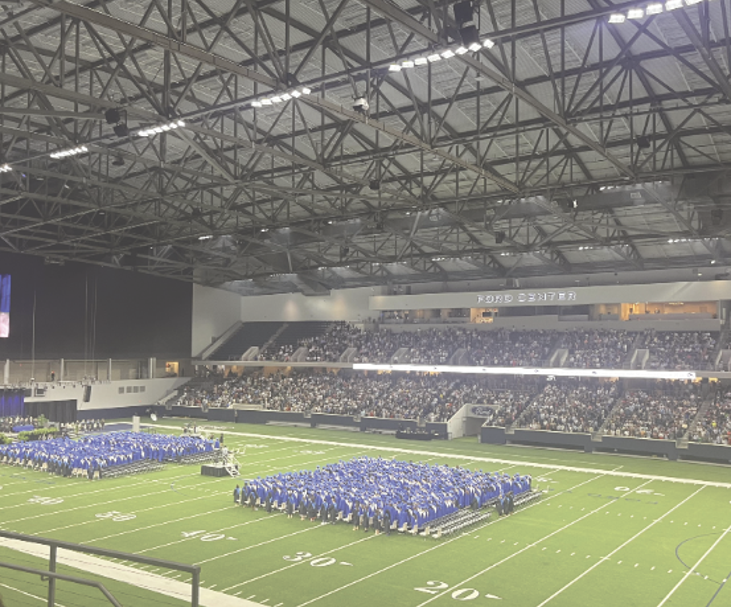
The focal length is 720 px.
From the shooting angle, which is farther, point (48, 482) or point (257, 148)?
point (48, 482)

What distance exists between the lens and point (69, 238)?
42.4 m

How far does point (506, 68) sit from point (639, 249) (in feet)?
99.0

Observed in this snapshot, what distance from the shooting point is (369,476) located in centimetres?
2591

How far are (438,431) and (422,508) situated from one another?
2352cm

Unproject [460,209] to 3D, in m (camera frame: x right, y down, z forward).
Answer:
(4.56, -4.50, 34.92)

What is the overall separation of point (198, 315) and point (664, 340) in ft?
120

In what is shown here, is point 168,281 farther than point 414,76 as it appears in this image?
Yes

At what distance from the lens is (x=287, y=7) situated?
50.8 ft

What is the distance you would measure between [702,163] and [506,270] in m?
22.2

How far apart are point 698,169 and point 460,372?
27729mm

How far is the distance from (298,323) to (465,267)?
671 inches

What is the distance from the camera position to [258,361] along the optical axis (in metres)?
58.3

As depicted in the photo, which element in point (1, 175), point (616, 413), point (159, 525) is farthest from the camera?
point (616, 413)

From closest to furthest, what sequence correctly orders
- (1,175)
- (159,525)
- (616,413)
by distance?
(159,525) < (1,175) < (616,413)

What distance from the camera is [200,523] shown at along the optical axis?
70.6 ft

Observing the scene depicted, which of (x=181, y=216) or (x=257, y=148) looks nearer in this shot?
(x=257, y=148)

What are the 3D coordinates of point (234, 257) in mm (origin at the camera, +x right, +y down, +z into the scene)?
(-8605, -3036, 47262)

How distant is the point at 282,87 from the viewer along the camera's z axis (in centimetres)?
1718

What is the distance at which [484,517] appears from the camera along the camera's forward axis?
73.8ft

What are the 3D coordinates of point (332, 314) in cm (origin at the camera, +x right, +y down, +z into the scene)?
(-281, 90, 6106)

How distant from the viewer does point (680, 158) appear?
93.1 feet

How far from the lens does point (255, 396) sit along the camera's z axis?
5533 centimetres
